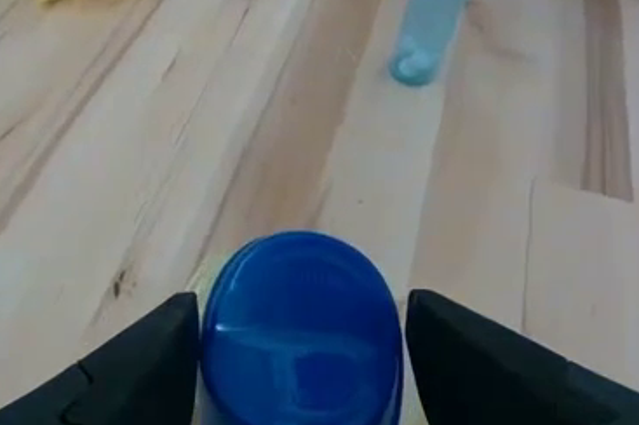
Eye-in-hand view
Considering only up and down in the image, which one takes the gripper away from the teal bottle at pixel (429, 14)?
A) down
B) up
A) down
When the teal bottle at pixel (429, 14) is moved to the blue bottle at pixel (300, 357), is the motion up or down in the image?
A) down
B) up
A) down
Is the blue bottle at pixel (300, 357) positioned on the right or on the left of the teal bottle at pixel (429, 14), as seen in the image?
A) left
B) right
A) left
Is advancing the gripper 67 millimetres enough to take its fingertips past the teal bottle at pixel (429, 14)?
A) Yes
B) No
B) No
The blue bottle at pixel (300, 357) is the goal; which way does the teal bottle at pixel (429, 14) move relative to the camera: farther or closer?
A) closer
B) farther
A) closer
